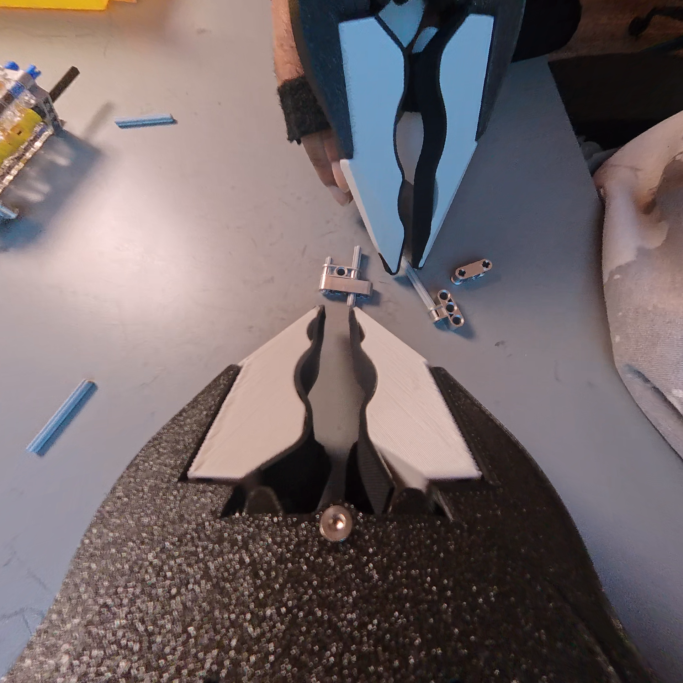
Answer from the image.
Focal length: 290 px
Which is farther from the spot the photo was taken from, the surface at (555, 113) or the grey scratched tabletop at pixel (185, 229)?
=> the surface at (555, 113)
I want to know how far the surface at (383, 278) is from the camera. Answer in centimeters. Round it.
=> 18 cm
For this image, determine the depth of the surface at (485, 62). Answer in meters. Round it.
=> 0.12 m
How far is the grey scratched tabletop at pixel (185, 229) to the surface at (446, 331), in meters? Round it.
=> 0.17 m
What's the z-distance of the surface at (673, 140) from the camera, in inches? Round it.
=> 8 in
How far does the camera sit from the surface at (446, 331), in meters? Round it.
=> 0.17 m
